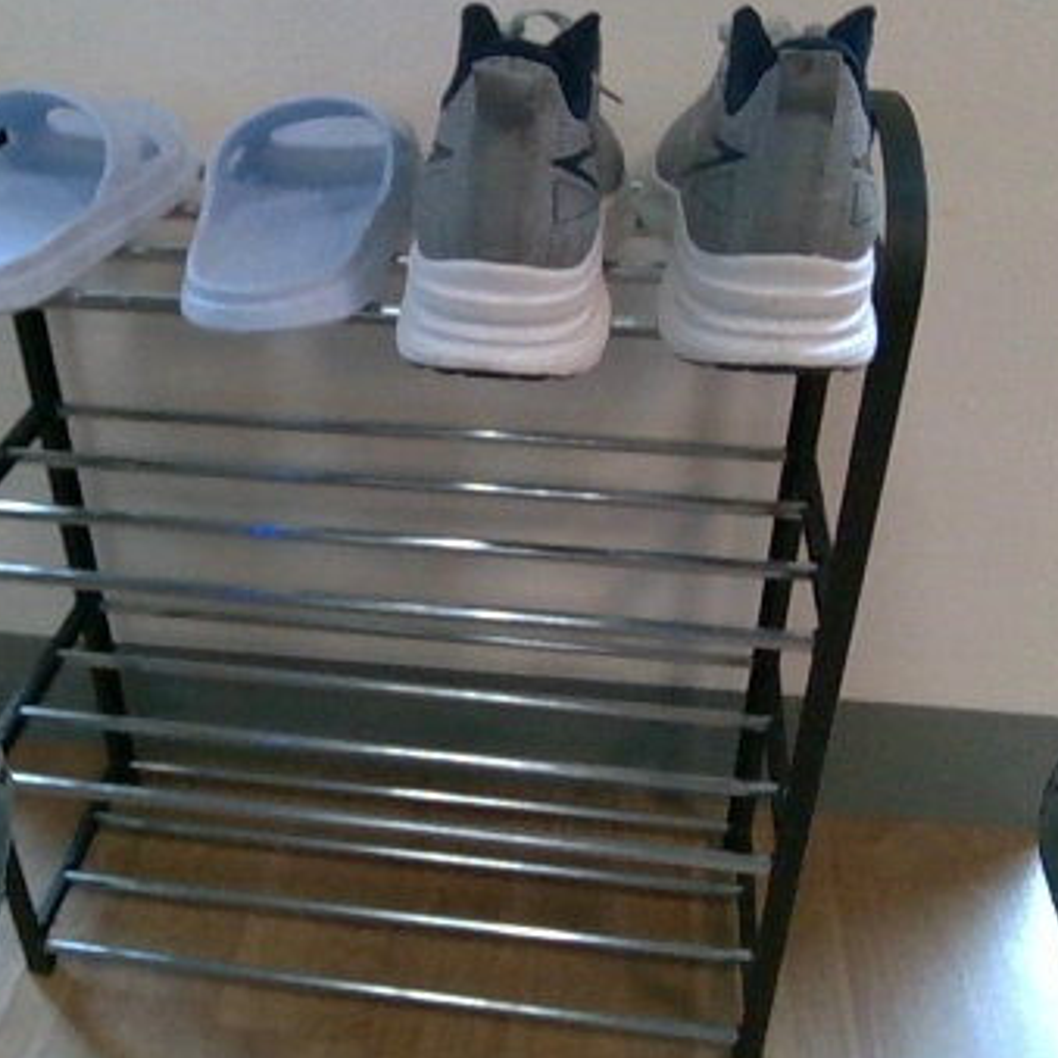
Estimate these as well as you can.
measured distance the sneaker at (504, 288) to the rack at (394, 825): 55.5 centimeters
the sneaker at (504, 288) len: 12.8 centimeters
depth of the sneaker at (504, 288): 49.6 centimeters
gripper opening for the sneaker at (504, 288): 7.6 centimeters
